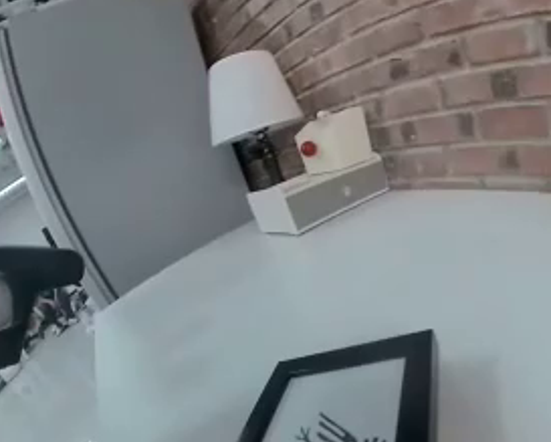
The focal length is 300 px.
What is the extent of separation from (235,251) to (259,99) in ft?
1.02

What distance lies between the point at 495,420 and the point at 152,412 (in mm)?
267

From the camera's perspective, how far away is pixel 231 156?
39.84 inches

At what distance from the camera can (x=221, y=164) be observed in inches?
39.23

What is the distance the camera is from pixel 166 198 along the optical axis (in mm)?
920

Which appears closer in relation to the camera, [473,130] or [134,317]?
[473,130]

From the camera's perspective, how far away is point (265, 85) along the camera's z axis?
0.69m

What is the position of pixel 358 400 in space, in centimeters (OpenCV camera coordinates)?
(3.5, 8.7, 13.0)

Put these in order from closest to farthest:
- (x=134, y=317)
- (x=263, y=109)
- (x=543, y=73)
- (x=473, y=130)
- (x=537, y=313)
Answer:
(x=537, y=313) < (x=543, y=73) < (x=473, y=130) < (x=134, y=317) < (x=263, y=109)

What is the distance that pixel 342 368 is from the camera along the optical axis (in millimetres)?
154

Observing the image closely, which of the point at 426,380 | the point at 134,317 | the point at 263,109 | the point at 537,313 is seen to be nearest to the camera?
the point at 426,380

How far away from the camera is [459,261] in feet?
0.84

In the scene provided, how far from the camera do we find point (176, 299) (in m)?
0.50

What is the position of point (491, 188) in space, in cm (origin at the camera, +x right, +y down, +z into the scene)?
(34.2, -7.8, 43.8)

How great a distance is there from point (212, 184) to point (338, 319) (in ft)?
2.62

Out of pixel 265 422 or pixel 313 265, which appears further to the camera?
pixel 313 265

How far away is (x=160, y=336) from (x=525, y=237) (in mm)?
446

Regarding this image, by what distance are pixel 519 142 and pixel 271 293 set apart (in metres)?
0.41

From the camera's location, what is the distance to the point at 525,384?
10.4cm

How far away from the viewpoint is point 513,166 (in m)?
0.39

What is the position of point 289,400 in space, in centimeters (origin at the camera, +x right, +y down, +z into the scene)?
(0.2, 9.6, 15.4)

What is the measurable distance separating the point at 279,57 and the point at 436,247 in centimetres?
67.0

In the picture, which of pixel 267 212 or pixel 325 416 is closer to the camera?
pixel 325 416
